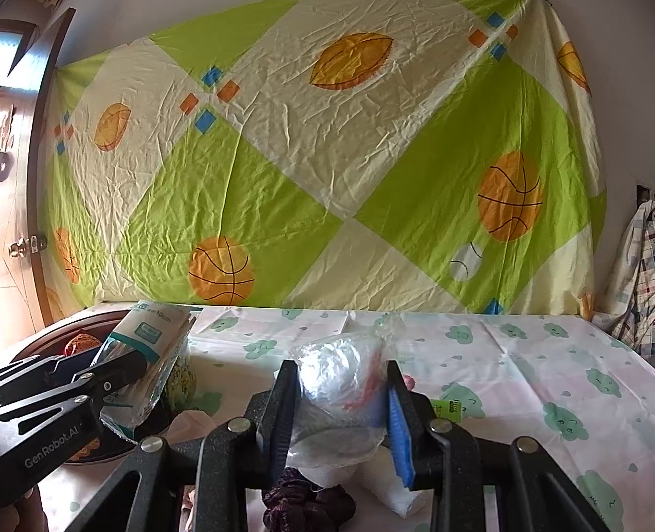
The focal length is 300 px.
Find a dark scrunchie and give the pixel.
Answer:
(308, 512)

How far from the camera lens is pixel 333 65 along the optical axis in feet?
1.399

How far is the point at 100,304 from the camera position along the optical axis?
624 millimetres

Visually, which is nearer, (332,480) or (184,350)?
(332,480)

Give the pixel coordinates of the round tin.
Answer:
[94,457]

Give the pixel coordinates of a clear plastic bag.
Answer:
[339, 385]

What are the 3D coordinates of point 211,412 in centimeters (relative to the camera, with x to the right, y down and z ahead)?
(-11.8, 14.4, 25.3)

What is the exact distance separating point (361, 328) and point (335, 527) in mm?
342

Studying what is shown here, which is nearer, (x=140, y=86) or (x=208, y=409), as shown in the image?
(x=208, y=409)

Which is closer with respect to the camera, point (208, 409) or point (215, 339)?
point (208, 409)

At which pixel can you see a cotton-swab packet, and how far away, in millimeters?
[151,342], 167 millimeters

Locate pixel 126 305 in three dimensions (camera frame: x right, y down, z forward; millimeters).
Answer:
(-501, 86, 604)

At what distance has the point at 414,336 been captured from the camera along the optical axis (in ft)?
1.359

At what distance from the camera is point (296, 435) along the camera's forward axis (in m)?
0.096

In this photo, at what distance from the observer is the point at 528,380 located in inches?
10.38

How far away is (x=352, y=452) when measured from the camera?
93 mm

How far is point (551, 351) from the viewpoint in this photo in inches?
12.58

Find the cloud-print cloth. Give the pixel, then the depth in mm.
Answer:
(550, 375), 265 mm

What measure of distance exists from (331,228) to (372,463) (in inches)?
15.30

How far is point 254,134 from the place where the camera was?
470 mm

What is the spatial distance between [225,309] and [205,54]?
21.01 inches

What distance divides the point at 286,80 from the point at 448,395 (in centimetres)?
53.2
